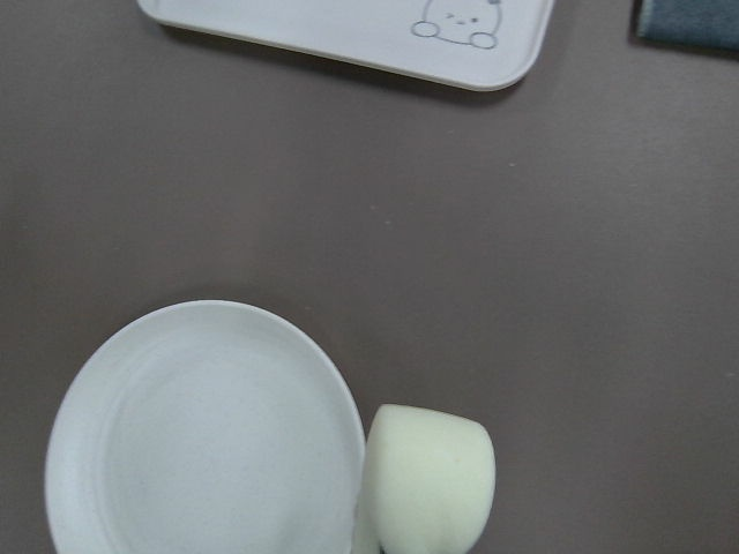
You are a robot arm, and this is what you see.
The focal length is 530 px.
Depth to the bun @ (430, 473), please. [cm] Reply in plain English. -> The distance from the camera to the bun @ (430, 473) comes out to 16.5 cm.
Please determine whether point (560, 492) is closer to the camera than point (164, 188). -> yes
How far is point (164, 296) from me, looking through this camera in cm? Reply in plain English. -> The camera sees point (164, 296) at a depth of 36.6 cm.
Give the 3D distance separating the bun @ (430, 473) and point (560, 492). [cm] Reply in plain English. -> The actual distance between the bun @ (430, 473) and point (560, 492) is close to 17.4 cm.
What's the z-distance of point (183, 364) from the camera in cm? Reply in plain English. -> Point (183, 364) has a depth from the camera of 34.5 cm.
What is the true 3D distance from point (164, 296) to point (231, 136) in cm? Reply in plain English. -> The direct distance between point (164, 296) and point (231, 136) works out to 12.2 cm.
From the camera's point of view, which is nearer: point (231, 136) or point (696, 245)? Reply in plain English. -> Of point (231, 136) and point (696, 245), the camera is closer to point (696, 245).
